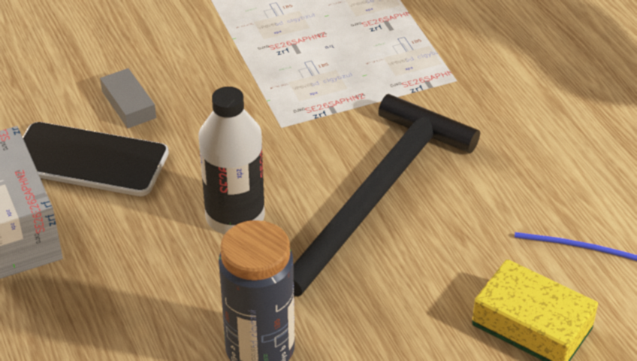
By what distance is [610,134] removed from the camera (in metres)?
1.506

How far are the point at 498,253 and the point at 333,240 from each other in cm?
16.4

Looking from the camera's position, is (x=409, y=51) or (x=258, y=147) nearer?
(x=258, y=147)

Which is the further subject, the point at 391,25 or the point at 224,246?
the point at 391,25

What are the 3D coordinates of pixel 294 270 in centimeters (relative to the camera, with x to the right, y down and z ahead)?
(-2.3, 8.6, 133.5)

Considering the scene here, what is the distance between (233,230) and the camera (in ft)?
3.969

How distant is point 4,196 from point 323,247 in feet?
1.014

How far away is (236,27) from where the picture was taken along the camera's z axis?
1.637 meters

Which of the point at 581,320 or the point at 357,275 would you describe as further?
the point at 357,275

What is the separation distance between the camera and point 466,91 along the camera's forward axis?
5.106ft

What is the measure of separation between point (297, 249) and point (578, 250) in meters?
0.278

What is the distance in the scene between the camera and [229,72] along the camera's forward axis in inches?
62.20

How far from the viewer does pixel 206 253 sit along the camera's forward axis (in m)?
1.385

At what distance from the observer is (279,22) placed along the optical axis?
1.643 metres

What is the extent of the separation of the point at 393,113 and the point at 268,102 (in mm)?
143

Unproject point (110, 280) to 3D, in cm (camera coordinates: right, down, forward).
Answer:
(-20.3, 9.7, 136.0)

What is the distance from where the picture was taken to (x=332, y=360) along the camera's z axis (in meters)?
1.291

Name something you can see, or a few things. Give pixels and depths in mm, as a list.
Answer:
- sponge (534, 313): 1281 mm
- bottle (231, 162): 1331 mm
